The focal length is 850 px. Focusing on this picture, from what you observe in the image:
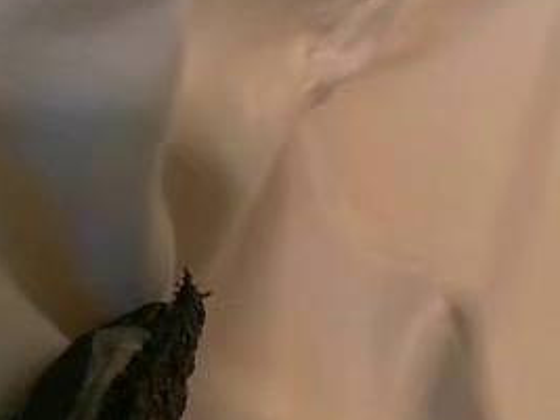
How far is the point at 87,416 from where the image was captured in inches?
3.14

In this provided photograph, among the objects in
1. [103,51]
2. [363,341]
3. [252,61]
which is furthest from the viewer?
[363,341]

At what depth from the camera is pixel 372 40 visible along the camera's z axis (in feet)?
0.561

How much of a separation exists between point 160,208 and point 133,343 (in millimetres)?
17

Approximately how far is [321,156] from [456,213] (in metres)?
0.032

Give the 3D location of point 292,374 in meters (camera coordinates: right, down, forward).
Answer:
(0.003, 0.032, 0.162)

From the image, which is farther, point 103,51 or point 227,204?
point 227,204

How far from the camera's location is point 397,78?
0.193m

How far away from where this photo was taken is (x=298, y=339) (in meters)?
0.165

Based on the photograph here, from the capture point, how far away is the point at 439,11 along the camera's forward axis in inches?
7.83

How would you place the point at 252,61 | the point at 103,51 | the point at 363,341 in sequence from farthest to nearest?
1. the point at 363,341
2. the point at 252,61
3. the point at 103,51

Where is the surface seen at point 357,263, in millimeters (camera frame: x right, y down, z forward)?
(16, 11, 175)

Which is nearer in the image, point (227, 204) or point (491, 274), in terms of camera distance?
point (227, 204)

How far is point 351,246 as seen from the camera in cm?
17.7

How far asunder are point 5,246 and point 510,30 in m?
0.150

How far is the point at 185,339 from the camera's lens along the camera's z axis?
10.4 centimetres

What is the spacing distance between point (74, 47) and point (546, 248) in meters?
0.132

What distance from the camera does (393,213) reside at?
0.183 metres

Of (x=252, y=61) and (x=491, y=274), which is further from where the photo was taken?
(x=491, y=274)

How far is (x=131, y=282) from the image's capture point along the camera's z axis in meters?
0.100

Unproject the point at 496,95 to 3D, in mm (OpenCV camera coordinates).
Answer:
(51, -27, 195)

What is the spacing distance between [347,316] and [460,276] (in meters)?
0.027
